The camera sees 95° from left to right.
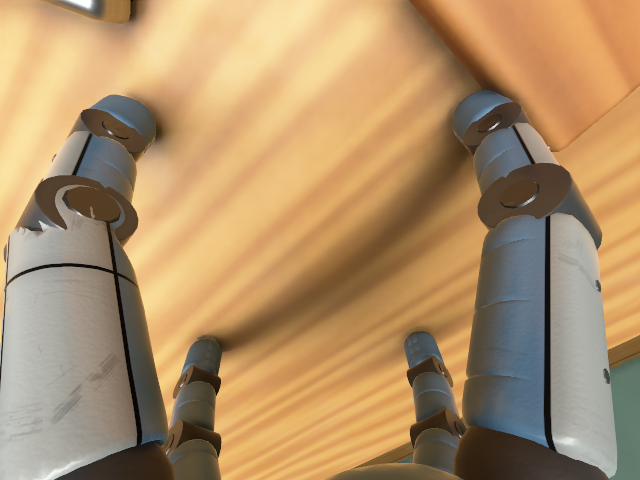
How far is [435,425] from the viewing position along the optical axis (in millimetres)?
116

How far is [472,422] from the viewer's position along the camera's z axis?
4.5cm

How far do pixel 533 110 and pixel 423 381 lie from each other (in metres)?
0.118

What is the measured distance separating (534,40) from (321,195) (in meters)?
0.082

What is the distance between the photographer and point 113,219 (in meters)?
0.060

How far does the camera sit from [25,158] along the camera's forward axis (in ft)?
0.367

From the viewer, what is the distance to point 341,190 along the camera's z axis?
0.409ft

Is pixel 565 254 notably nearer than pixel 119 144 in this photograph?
Yes

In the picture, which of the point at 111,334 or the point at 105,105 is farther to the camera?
the point at 105,105

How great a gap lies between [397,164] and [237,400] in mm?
189

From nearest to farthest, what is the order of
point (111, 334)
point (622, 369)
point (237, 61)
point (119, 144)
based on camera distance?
point (111, 334)
point (119, 144)
point (237, 61)
point (622, 369)

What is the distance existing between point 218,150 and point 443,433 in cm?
13.6

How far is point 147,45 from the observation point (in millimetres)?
95

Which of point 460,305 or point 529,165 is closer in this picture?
point 529,165

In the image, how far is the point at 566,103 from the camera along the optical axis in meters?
0.093

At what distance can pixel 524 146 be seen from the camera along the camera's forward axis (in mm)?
70

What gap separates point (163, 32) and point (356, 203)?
0.089 meters

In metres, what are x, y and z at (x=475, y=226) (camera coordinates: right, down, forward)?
(0.072, -0.006, 0.137)

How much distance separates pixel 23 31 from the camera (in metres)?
0.091

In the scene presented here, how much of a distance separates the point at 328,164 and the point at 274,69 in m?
0.038

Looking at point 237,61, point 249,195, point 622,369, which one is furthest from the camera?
point 622,369

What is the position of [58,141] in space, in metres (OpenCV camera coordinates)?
(-0.097, -0.036, 0.109)

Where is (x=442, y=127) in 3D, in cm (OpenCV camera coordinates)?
(4.7, -4.3, 11.2)
